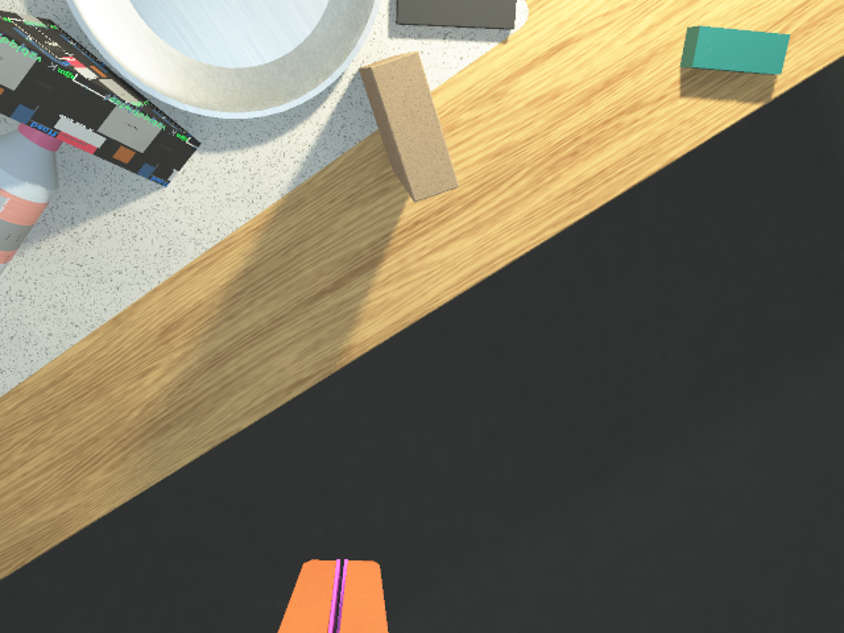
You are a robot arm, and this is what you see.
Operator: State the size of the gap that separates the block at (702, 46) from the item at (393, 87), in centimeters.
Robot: 23.4
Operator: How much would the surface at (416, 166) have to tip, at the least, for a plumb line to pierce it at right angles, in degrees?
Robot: 0
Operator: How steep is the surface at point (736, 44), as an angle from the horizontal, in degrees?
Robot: 0
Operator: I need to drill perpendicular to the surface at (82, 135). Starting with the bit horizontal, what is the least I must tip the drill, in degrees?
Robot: 42
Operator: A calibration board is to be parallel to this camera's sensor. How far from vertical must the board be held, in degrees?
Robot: 69
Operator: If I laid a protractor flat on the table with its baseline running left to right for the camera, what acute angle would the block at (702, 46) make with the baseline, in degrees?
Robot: 4
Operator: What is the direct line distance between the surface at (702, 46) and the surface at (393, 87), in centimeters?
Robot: 30.8
